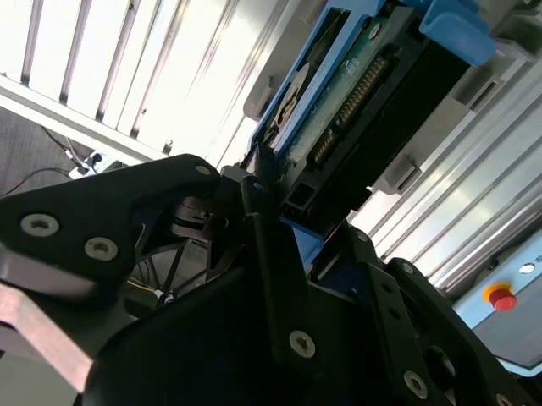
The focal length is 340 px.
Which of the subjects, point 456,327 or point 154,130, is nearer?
point 456,327

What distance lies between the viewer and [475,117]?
36.1 cm

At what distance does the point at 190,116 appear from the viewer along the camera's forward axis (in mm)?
370

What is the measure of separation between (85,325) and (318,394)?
4.5cm

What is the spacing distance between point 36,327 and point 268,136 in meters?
0.135

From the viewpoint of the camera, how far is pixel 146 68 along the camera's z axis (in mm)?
344

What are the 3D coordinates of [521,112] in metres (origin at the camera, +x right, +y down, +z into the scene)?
(0.271, -0.096, 0.357)

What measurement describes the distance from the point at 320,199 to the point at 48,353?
8.2cm

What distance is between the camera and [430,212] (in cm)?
42.8

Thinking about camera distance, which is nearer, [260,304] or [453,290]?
[260,304]

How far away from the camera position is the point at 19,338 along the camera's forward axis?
0.227ft

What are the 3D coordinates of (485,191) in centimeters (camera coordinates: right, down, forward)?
(26.6, -1.2, 40.9)

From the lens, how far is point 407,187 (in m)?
0.374

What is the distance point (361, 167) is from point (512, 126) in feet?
1.183

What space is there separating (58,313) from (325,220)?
0.265ft

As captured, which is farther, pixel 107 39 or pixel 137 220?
pixel 107 39

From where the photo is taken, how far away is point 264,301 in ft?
0.234

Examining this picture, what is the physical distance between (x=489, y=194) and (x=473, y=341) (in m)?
0.386

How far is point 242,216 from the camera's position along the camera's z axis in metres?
0.106

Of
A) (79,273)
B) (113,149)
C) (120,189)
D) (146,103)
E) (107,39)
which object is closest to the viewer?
(79,273)

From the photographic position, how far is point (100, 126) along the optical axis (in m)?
0.375

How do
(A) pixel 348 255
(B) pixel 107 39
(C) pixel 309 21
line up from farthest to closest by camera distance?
(B) pixel 107 39 → (C) pixel 309 21 → (A) pixel 348 255

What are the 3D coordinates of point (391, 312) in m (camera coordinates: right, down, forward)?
(0.032, 0.029, 0.087)
